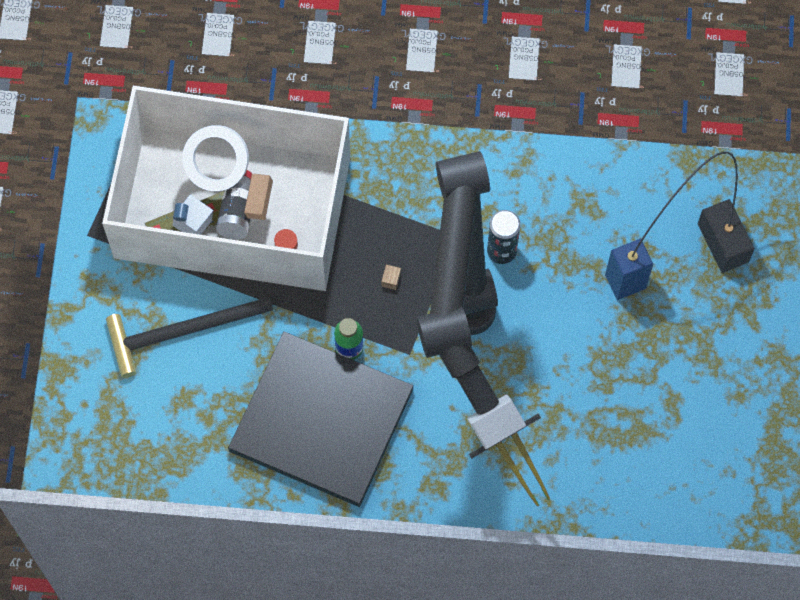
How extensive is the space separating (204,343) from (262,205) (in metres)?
0.267

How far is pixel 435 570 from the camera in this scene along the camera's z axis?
13.078 feet

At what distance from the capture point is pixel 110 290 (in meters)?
4.058

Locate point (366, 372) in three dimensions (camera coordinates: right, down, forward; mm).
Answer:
(-58, 125, 3980)

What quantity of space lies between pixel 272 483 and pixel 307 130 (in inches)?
24.53

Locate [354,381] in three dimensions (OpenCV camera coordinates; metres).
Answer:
(-0.078, 0.141, 3.974)

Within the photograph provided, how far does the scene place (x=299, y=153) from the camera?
13.590ft

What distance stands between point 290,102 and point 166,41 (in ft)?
0.990

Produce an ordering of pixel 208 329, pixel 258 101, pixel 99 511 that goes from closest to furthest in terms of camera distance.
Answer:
1. pixel 99 511
2. pixel 208 329
3. pixel 258 101

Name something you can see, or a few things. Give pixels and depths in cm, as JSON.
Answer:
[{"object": "cylinder", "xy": [180, 212], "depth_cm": 397.3}, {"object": "block", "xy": [391, 277], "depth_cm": 403.9}]

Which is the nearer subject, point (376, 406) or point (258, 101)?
point (376, 406)

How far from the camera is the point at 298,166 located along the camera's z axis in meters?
4.134

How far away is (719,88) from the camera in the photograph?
4873mm

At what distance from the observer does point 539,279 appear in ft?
13.341

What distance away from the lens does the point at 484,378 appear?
3.649 metres

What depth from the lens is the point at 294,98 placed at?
486.3cm

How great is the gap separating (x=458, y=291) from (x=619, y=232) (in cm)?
55.7

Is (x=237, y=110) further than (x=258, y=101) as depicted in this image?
No
